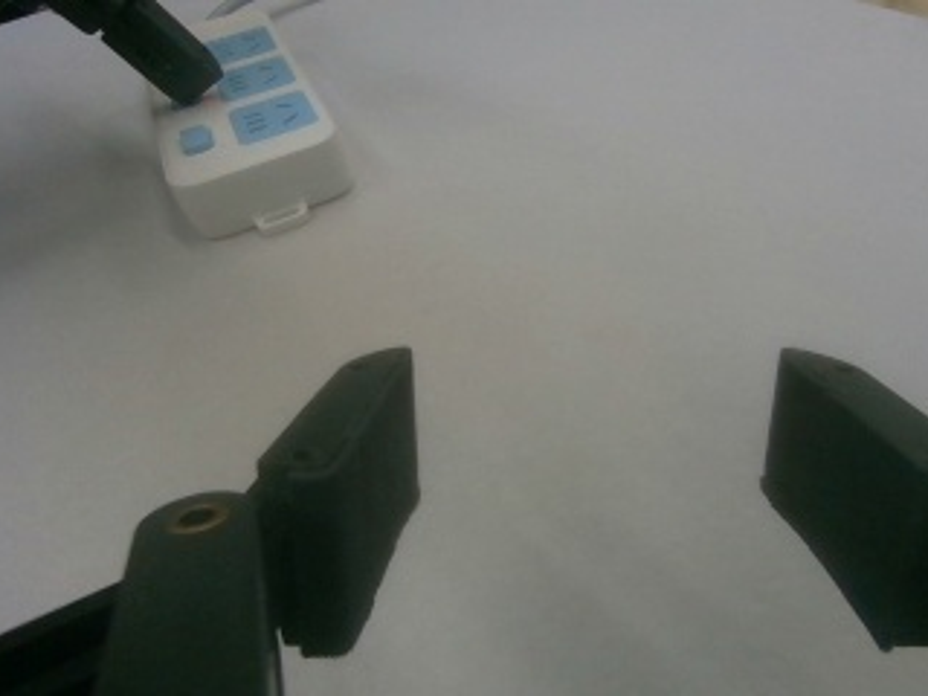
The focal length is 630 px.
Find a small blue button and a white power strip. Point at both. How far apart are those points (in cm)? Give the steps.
Small blue button: pixel (195, 137), depth ≈ 25.2 cm
White power strip: pixel (250, 155), depth ≈ 24.3 cm
Gap across the image ≈ 2.8 cm
Depth gap = 25.2 - 24.3 = 0.9 cm
Distance = sqrt(gap across the image^2 + depth gap^2) = sqrt(2.8^2 + 0.9^2) = 2.9 cm
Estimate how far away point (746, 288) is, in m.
0.221
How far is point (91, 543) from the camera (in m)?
0.176
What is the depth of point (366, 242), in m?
0.249
